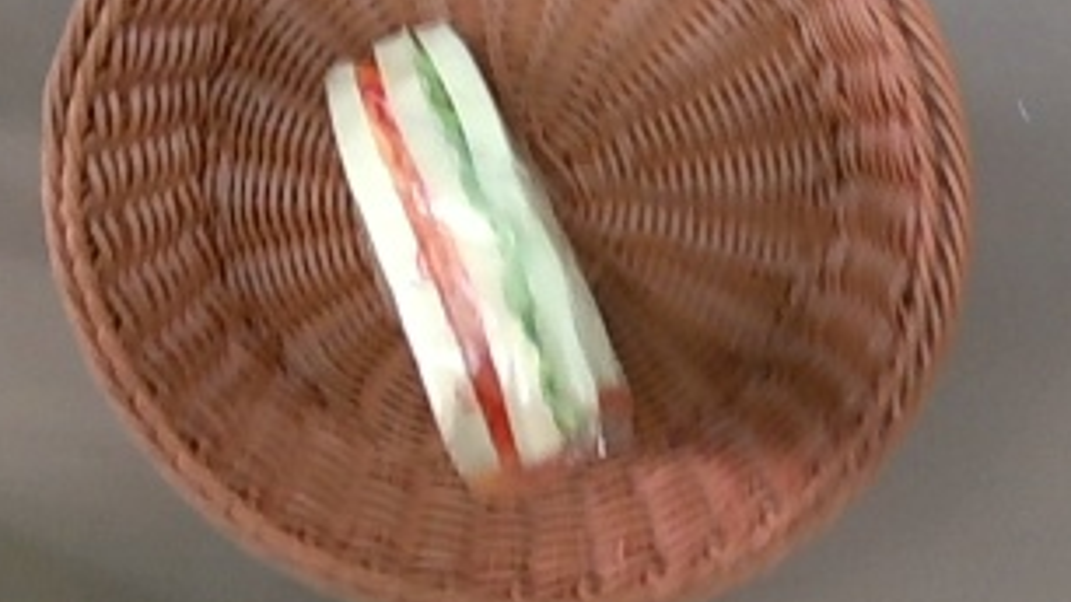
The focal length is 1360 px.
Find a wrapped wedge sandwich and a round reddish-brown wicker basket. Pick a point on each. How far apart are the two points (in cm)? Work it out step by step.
Wrapped wedge sandwich: at (470, 257), depth ≈ 39.8 cm
Round reddish-brown wicker basket: at (778, 15), depth ≈ 45.8 cm
Gap across the image ≈ 12.3 cm
Depth gap = 45.8 - 39.8 = 6.0 cm
Distance = √(gap across the image² + depth gap²) = √(12.3² + 6.0²) = 13.7 cm
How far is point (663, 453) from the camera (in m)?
0.488
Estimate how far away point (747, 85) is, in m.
0.462
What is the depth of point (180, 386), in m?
0.456
